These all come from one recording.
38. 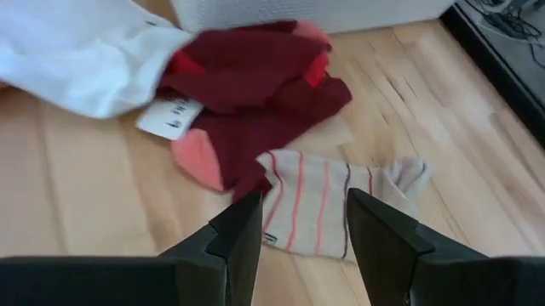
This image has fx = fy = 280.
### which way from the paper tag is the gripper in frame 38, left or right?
right

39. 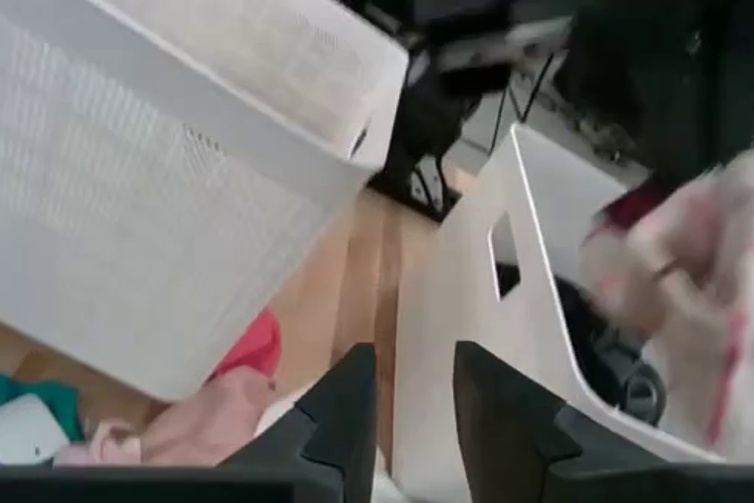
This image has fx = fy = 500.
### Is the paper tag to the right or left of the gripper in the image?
left

